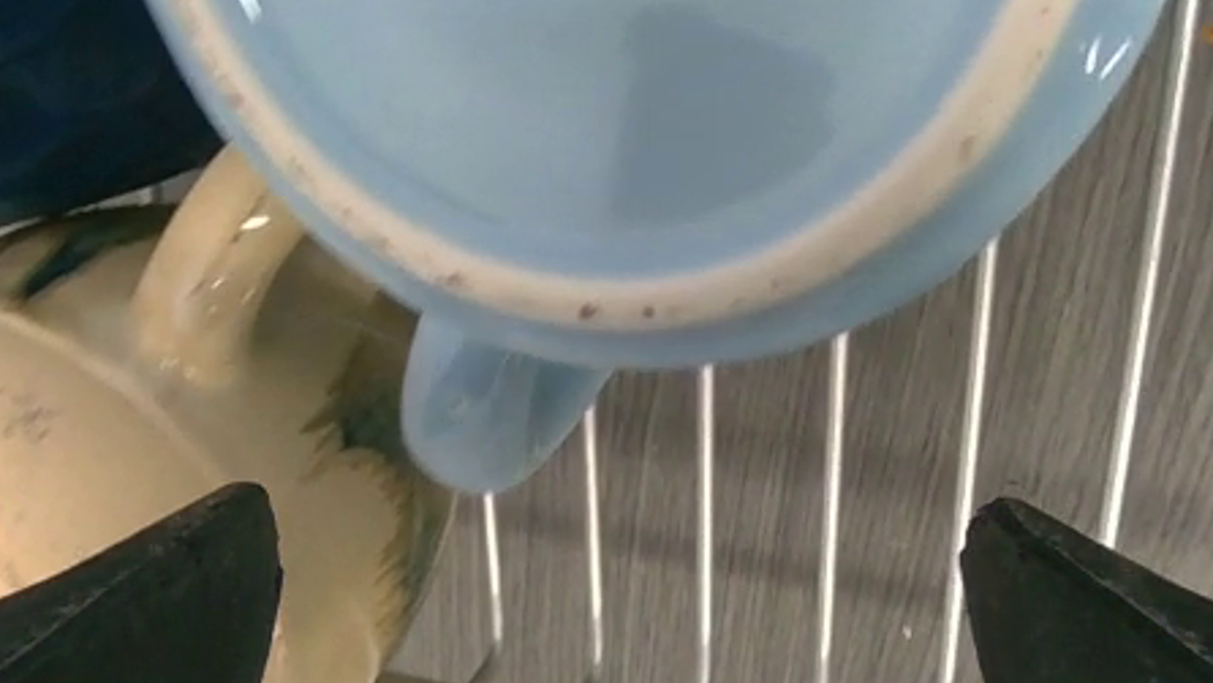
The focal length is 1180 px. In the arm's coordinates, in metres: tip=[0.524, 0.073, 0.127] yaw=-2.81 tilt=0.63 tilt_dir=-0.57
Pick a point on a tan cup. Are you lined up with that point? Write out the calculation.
Tan cup: at (150, 355)
Going straight down, the gripper lands at: (842, 288)
Gap right in the picture ~ -0.070 m
Gap up in the picture ~ 0.015 m, after correcting for the viewing angle (in raw pixels, the point is below the landing spot)
Picture right, in the arm's axes = (cos(yaw), sin(yaw)) = (cos(-2.81), sin(-2.81)) = (-0.946, -0.326)
Picture up, in the arm's axes = (-sin(yaw), cos(yaw)) = (0.326, -0.946)
Move = gap right * picture right + gap up * picture up = -0.070 * (-0.946, -0.326) + 0.015 * (0.326, -0.946) = (0.071, 0.009) m
New position = tip + move = (0.524, 0.073) + (0.071, 0.009) = (0.595, 0.082) m
Length of the move = sqrt(0.071**2 + 0.009**2) = 0.072 m
Lined up (within 0.02 m)? 0.072 >= 0.02, so no
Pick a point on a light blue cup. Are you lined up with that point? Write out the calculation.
Light blue cup: at (654, 1)
Going straight down, the gripper lands at: (842, 288)
Gap right in the picture ~ 0.014 m, after correcting for the viewing angle (in raw pixels, the point is left of the landing spot)
Gap up in the picture ~ 0.066 m
Picture right, in the arm's axes = (cos(yaw), sin(yaw)) = (cos(-2.81), sin(-2.81)) = (-0.946, -0.326)
Picture up, in the arm's axes = (-sin(yaw), cos(yaw)) = (0.326, -0.946)
Move = gap right * picture right + gap up * picture up = 0.014 * (-0.946, -0.326) + 0.066 * (0.326, -0.946) = (0.008, -0.067) m
New position = tip + move = (0.524, 0.073) + (0.008, -0.067) = (0.532, 0.006) m
Length of the move = sqrt(0.008**2 + (-0.067)**2) = 0.067 m
Lined up (within 0.02 m)? 0.067 >= 0.02, so no
